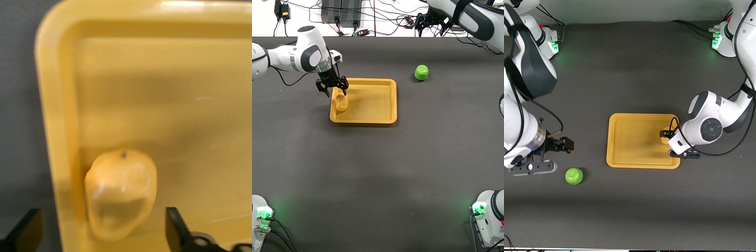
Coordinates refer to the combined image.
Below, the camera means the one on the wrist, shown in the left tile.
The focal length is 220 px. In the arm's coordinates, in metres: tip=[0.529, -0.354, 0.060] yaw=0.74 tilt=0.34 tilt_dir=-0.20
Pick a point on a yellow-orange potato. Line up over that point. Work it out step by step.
Yellow-orange potato: at (119, 191)
Where the gripper would land: (98, 196)
Gap right in the image ≈ 0.018 m
Gap up in the image ≈ 0.004 m
Image right, in the arm's axes = (cos(yaw), sin(yaw)) = (cos(0.74), sin(0.74)) = (0.738, 0.674)
Image up, in the arm's axes = (-sin(yaw), cos(yaw)) = (-0.674, 0.738)
Move = gap right · image right + gap up · image up = 0.018 · (0.738, 0.674) + 0.004 · (-0.674, 0.738) = (0.011, 0.015) m
Goal = tip + move = (0.529, -0.354) + (0.011, 0.015) = (0.540, -0.339) m
Distance to move = √(0.011² + 0.015²) = 0.019 m
Lined up already (within 0.02 m)? 0.019 < 0.02, so yes
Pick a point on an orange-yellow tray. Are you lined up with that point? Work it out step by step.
Orange-yellow tray: at (208, 103)
Where the gripper would land: (98, 196)
Gap right in the image ≈ 0.116 m
Gap up in the image ≈ 0.070 m
Image right, in the arm's axes = (cos(yaw), sin(yaw)) = (cos(0.74), sin(0.74)) = (0.738, 0.674)
Image up, in the arm's axes = (-sin(yaw), cos(yaw)) = (-0.674, 0.738)
Move = gap right · image right + gap up · image up = 0.116 · (0.738, 0.674) + 0.070 · (-0.674, 0.738) = (0.038, 0.130) m
Goal = tip + move = (0.529, -0.354) + (0.038, 0.130) = (0.567, -0.224) m
Distance to move = √(0.038² + 0.130²) = 0.135 m
Lined up (within 0.02 m)? 0.135 ≥ 0.02, so no
